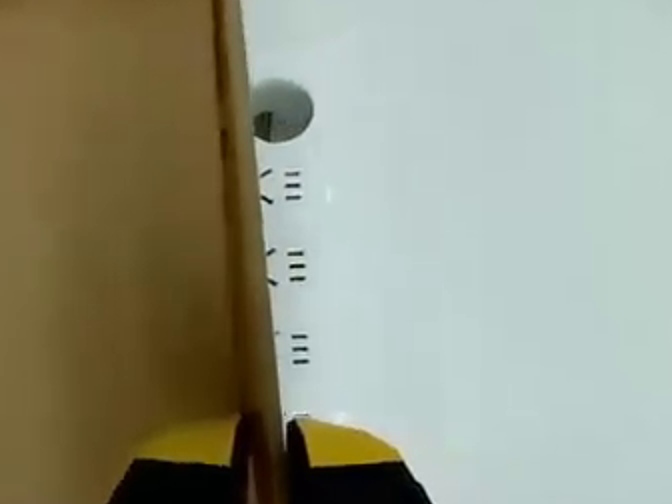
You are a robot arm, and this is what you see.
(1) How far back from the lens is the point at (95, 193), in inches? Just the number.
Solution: 4.8
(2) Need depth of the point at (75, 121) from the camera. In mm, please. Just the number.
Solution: 124
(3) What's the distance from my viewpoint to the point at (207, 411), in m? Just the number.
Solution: 0.120
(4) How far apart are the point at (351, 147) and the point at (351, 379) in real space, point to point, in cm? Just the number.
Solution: 12.4
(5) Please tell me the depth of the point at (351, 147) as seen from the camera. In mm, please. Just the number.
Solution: 229
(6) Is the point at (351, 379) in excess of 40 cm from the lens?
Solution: nope
